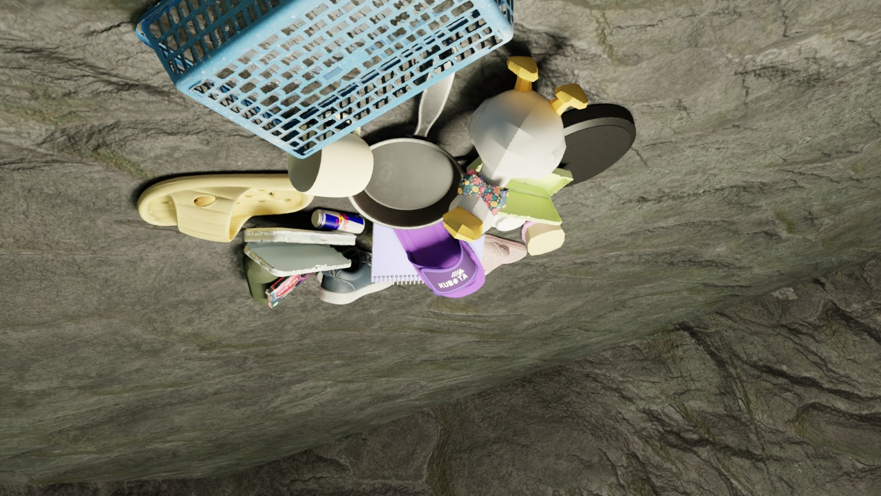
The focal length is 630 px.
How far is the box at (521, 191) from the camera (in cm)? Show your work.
Edges: (468, 167), (572, 179)
Real size parallel to the image plane ≈ 17.7 cm
Size in pixels = √((572 - 468)² + (179 - 167)²) = 105 px
Distance from the camera = focal length × real size / size in pixels = 630 × 17.7 / 105 = 106.2 cm
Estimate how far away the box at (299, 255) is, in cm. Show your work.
Edges: (244, 240), (355, 240)
Real size parallel to the image plane ≈ 19.1 cm
Size in pixels = 355 - 244 = 111 px
Distance from the camera = focal length × real size / size in pixels = 630 × 19.1 / 111 = 108.4 cm
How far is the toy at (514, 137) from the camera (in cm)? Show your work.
Edges: (560, 85), (469, 241)
Real size parallel to the image plane ≈ 26.0 cm
Size in pixels = √((560 - 469)² + (241 - 85)²) = 181 px
Distance from the camera = focal length × real size / size in pixels = 630 × 26.0 / 181 = 90.5 cm
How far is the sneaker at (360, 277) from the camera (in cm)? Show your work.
Edges: (319, 297), (393, 283)
Real size parallel to the image plane ≈ 14.9 cm
Size in pixels = √((393 - 319)² + (297 - 283)²) = 75 px
Distance from the camera = focal length × real size / size in pixels = 630 × 14.9 / 75 = 125.2 cm
